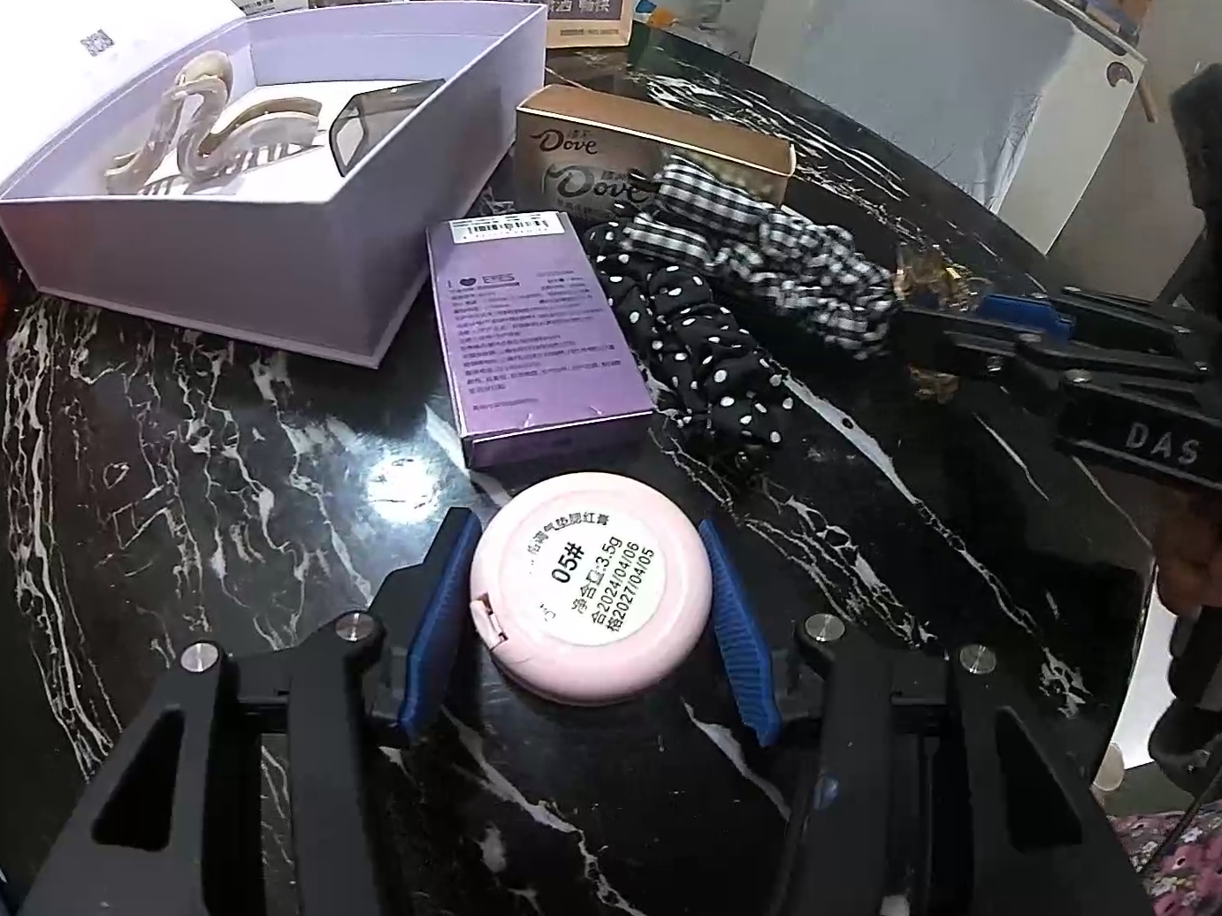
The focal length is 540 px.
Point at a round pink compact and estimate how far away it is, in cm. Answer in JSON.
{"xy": [588, 583], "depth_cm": 9.9}
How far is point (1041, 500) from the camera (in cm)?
14.4
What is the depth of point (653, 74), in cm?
33.3
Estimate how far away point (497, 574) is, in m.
0.100
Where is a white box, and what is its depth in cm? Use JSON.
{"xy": [278, 255], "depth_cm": 12.7}
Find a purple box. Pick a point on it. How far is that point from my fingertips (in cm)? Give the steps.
Where the fingertips would meet: pixel (582, 523), depth ≈ 13.1 cm
Purple box: pixel (539, 363), depth ≈ 14.1 cm
Ahead = object depth - fingertip depth = 14.1 - 13.1 = 1.0 cm
Right of the fingertips ≈ -1.1 cm
Down from the fingertips ≈ -3.9 cm
Straight-line distance = √(ahead² + right² + down²) = √(1.0² + (-1.1)² + (-3.9)²) = 4.2 cm
